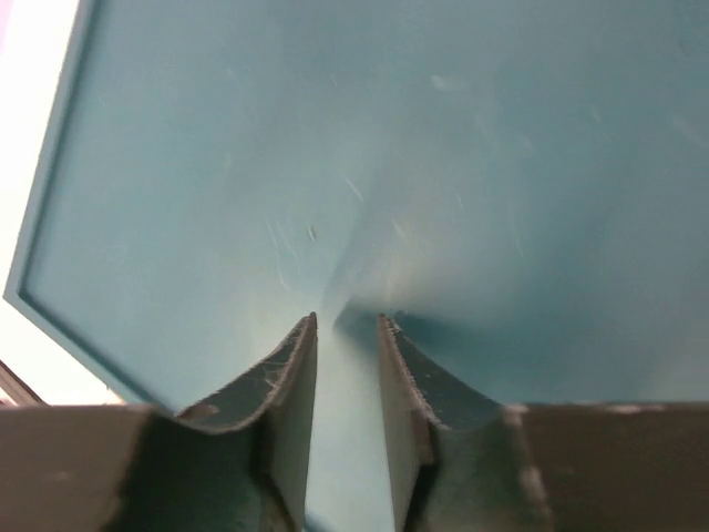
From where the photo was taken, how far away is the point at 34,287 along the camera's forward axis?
0.235 metres

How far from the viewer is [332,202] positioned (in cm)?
16.3

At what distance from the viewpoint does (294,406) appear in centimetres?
8.8

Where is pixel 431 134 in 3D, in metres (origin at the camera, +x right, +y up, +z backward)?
(0.027, 0.045, -0.148)

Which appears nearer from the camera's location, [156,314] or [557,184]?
[557,184]

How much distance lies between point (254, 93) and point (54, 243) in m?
0.141

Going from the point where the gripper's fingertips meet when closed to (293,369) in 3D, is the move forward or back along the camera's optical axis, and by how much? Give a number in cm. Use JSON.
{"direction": "back", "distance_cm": 5.1}

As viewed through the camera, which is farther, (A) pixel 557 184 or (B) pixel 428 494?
(A) pixel 557 184

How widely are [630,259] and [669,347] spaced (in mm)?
27

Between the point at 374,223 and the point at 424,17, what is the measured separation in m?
0.072

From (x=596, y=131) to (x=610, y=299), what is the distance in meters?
0.051

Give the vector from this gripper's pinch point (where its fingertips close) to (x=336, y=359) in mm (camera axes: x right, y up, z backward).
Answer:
(-4, -15, -17)

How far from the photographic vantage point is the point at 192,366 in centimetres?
19.3

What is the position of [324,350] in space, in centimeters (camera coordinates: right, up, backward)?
(-1.1, -3.2, -16.8)

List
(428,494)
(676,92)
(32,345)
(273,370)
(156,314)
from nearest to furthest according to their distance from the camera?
(428,494), (273,370), (676,92), (156,314), (32,345)

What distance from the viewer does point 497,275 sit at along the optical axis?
0.464 ft

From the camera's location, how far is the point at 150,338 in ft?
0.663

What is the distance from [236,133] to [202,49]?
0.042 meters

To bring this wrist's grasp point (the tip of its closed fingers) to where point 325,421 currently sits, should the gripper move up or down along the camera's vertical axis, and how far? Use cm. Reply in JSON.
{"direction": "down", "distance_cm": 4.0}

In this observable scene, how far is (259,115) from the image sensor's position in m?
0.174

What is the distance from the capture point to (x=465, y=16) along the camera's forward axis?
5.59 inches

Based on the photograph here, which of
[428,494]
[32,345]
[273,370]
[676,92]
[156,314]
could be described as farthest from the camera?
[32,345]

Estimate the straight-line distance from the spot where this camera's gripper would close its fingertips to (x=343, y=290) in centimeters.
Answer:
1.8

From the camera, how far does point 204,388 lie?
0.626ft

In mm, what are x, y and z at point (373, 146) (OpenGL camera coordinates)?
(8, 43, -156)

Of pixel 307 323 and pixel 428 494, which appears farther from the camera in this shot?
pixel 307 323

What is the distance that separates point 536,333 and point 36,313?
25.2cm
